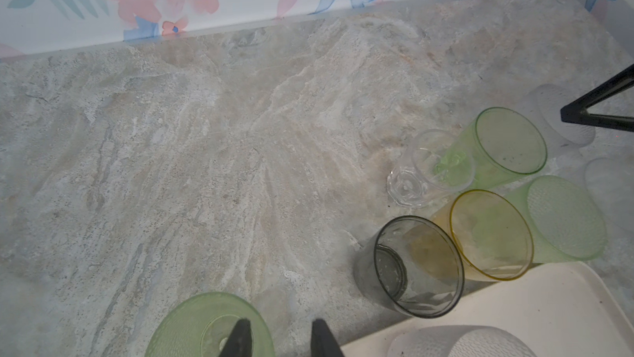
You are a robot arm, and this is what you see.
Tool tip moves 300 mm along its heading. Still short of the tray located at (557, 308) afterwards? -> No.
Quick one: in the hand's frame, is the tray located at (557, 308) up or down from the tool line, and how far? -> 153 mm down.
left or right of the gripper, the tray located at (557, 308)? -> Right.
